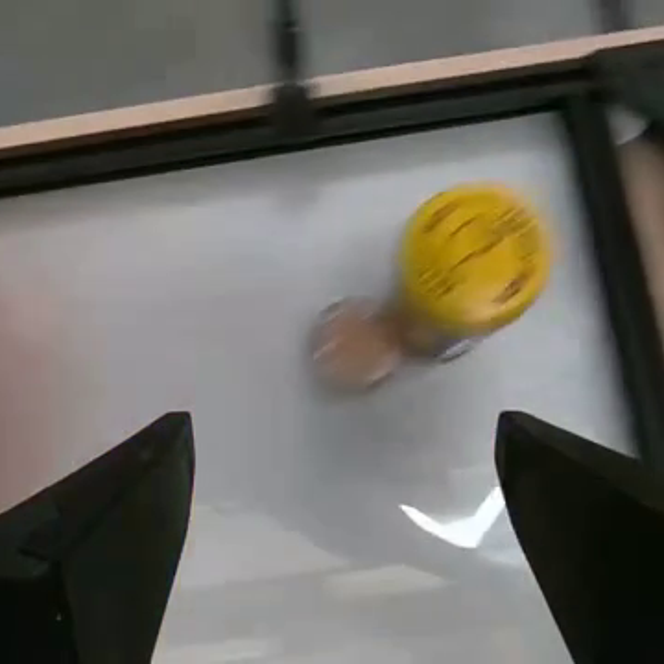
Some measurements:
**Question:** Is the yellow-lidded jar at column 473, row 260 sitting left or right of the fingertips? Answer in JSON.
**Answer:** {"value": "right"}

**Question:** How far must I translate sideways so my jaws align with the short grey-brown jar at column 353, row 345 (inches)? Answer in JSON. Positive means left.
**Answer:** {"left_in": -0.5}

